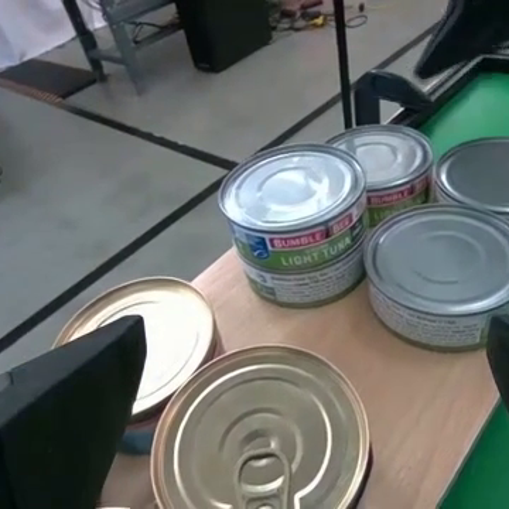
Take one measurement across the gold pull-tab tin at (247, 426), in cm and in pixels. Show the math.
Physical size ≈ 8.6 cm
Opposite edges: (157, 426), (368, 426)
Apparent size = 368 − 157 = 211 px
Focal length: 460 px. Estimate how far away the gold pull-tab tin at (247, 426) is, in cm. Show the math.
Depth = focal length × physical size / apparent size = 460 × 8.6 / 211 = 18.7 cm
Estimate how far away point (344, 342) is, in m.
0.258
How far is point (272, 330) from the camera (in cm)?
27.5
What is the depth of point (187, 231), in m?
1.869
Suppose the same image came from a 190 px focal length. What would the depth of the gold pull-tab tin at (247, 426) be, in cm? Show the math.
Depth = focal length × physical size / apparent size = 190 × 8.6 / 211 = 7.7 cm
